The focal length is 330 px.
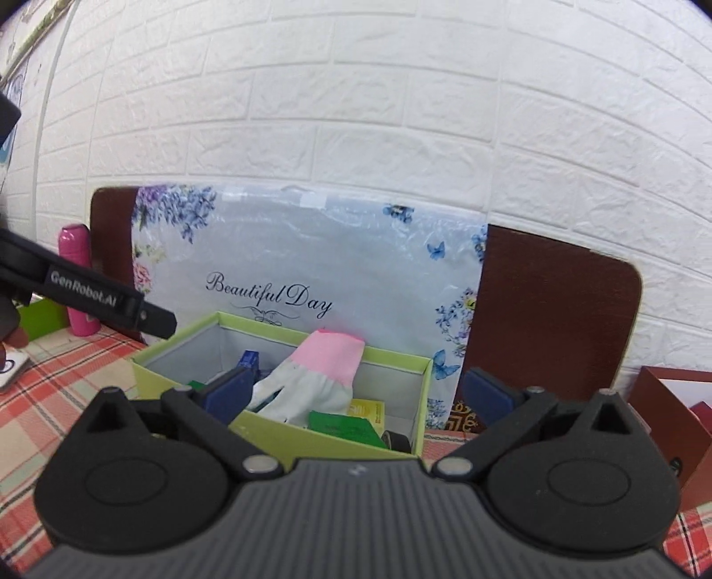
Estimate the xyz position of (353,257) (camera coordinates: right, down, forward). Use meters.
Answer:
(-0.003, -0.032, 0.353)

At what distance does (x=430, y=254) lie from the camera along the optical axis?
33.3 centimetres

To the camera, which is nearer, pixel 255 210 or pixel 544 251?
pixel 544 251

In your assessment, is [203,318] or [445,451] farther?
[203,318]

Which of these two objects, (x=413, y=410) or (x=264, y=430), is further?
(x=413, y=410)

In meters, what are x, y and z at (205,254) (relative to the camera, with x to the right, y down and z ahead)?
(-0.194, -0.043, 0.394)

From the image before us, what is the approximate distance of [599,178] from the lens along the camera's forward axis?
0.288 m

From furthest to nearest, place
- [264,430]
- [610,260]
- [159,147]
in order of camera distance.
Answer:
[159,147], [610,260], [264,430]

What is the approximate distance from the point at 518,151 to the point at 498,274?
139 mm

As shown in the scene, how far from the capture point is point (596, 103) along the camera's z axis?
0.869 ft

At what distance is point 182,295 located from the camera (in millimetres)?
419

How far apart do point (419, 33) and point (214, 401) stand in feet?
1.332

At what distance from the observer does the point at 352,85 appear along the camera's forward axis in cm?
33.1

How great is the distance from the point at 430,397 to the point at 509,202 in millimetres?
238

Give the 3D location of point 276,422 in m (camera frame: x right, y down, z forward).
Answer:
(-0.059, 0.100, 0.226)

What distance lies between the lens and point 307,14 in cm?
31.6

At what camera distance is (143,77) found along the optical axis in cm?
38.7

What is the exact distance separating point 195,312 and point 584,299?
0.491 m

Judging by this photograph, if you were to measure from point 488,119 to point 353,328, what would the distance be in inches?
11.00

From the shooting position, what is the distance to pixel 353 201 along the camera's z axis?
1.138 feet

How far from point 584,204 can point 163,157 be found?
569 mm

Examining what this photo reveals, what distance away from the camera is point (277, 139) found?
0.366m

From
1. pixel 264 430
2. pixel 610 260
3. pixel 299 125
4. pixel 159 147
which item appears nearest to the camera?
pixel 264 430
